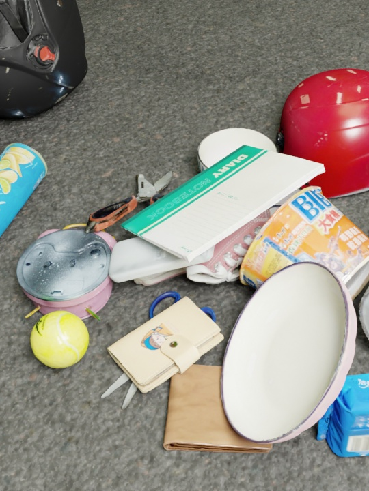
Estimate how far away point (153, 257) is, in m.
0.731
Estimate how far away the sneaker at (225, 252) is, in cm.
78.7
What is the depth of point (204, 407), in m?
0.678
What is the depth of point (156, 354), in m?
0.711
